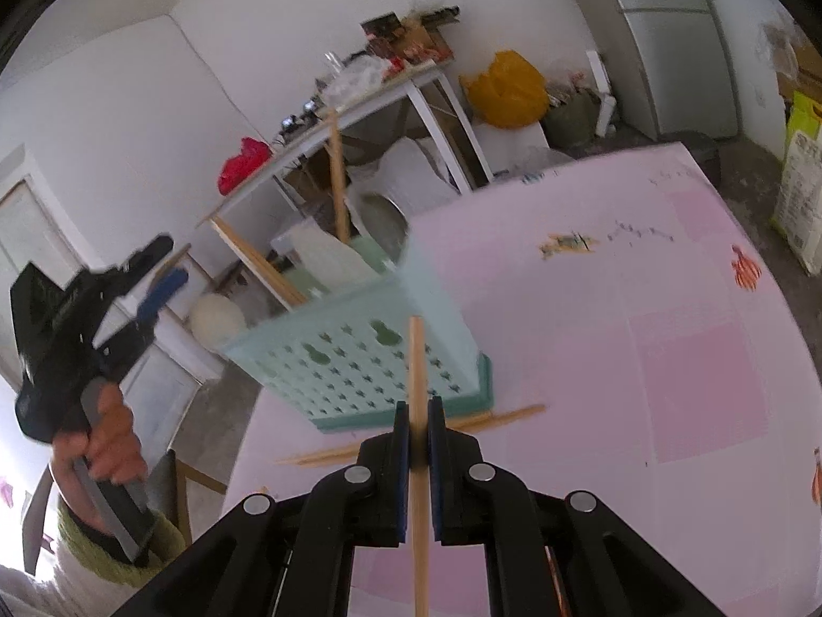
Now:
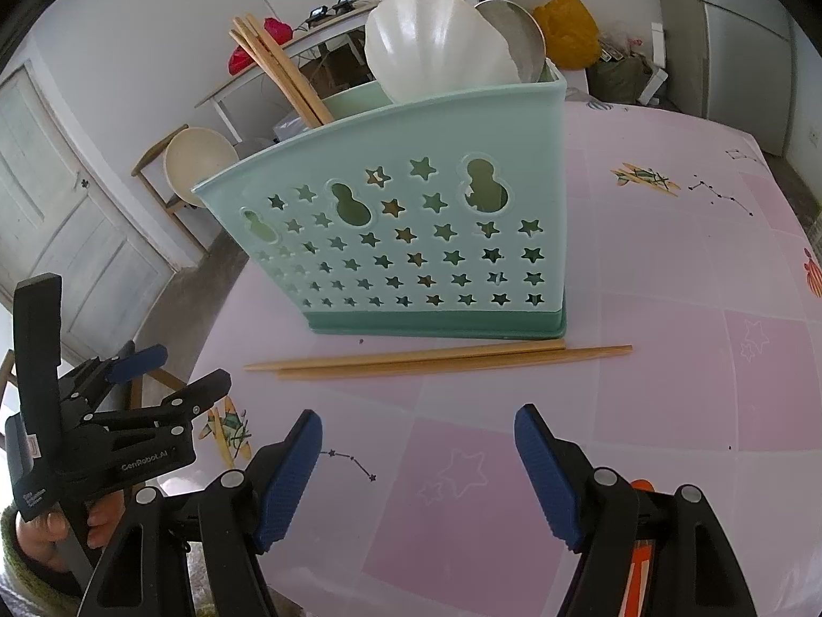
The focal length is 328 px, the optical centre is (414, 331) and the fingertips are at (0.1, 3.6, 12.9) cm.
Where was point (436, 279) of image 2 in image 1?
[385, 388]
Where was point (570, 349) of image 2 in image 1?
[495, 416]
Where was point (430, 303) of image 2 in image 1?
[389, 403]
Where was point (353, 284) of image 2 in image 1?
[336, 398]
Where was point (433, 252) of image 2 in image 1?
[375, 373]
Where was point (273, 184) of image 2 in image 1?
[268, 344]
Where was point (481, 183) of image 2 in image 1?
[381, 331]
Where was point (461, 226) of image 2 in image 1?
[384, 356]
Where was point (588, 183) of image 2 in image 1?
[518, 266]
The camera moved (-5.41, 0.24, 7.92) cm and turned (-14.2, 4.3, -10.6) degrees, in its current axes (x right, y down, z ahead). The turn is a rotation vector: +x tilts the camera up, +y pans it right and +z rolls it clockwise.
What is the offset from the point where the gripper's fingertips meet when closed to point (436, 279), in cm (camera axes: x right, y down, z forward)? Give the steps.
In image 1: (385, 388)
Lens distortion: small
Without the rotation = (385, 388) rotated by (14.2, -4.3, 10.6) degrees = (358, 298)
Shift in x = 358 - 436 = -78 px
Pixels from centre = 358 - 414 = -56 px
Depth = (focal length * move right - pixels from centre * move ahead) / shift = (328 * (-5.41) - (-56) * 7.92) / (-78) = (-1774.48 - (-443.52)) / (-78) = -1330.96 / (-78) = 17.1 cm
Right of the camera = (x - centre x) * depth / focal length = (436 - 414) * 17.1 / 328 = 1.1 cm
Down from the camera = (y - centre y) * depth / focal length = (279 - 331) * 17.1 / 328 = -2.7 cm
Offset = (right, down, depth) - fingertips = (1.1, -2.7, 17.1) - (0.1, 3.6, 12.9) = (1.0, -6.3, 4.2) cm
If I closed now, would that point be between the fingertips? no
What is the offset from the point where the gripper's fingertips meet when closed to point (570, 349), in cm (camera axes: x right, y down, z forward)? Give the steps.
In image 1: (495, 416)
Lens distortion: too large to triangulate
Estimated depth ~ 17.5 cm
Right of the camera ~ 9.1 cm
Down from the camera ~ 1.0 cm
Offset = (right, down, depth) - fingertips = (9.1, 1.0, 17.5) - (0.1, 3.6, 12.9) = (9.0, -2.6, 4.6) cm
If I closed now, would that point be between the fingertips? no
